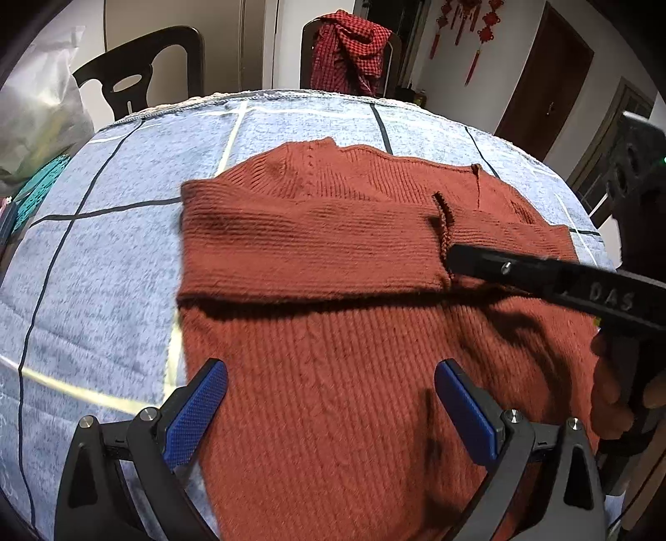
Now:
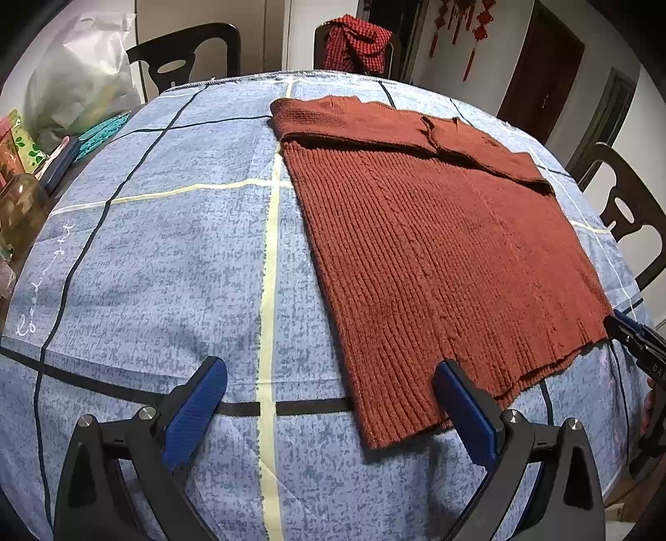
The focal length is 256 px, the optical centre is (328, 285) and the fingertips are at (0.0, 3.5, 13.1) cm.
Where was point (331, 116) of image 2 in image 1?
[270, 217]
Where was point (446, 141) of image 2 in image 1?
[467, 239]
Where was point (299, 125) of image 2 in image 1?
[211, 254]
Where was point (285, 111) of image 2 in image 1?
[193, 213]
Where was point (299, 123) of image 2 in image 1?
[211, 246]
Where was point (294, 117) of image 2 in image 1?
[205, 228]
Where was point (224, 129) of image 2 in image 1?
[126, 231]
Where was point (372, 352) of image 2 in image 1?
out of view
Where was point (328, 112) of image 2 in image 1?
[266, 208]
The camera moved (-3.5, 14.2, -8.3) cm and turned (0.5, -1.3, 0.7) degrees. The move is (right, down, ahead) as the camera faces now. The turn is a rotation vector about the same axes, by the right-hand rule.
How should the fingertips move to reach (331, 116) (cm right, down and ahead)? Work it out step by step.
In image 1: (270, 217)
Lens distortion: too large to triangulate
Estimated depth ≈ 23.0 cm
Right of the camera ≈ 0.3 cm
Down from the camera ≈ -18.1 cm
From the fingertips = (right, down, depth) − fingertips = (0.3, -18.1, 23.0) − (0.0, 3.5, 13.1) = (0.3, -21.6, 9.9) cm
Would the fingertips close on that exact spot? no
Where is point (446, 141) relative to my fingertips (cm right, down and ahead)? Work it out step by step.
In image 1: (467, 239)
Lens distortion: too large to triangulate
Estimated depth ≈ 23.8 cm
Right of the camera ≈ 13.6 cm
Down from the camera ≈ -16.6 cm
From the fingertips = (right, down, depth) − fingertips = (13.6, -16.6, 23.8) − (0.0, 3.5, 13.1) = (13.6, -20.1, 10.7) cm
Would the fingertips close on that exact spot? no
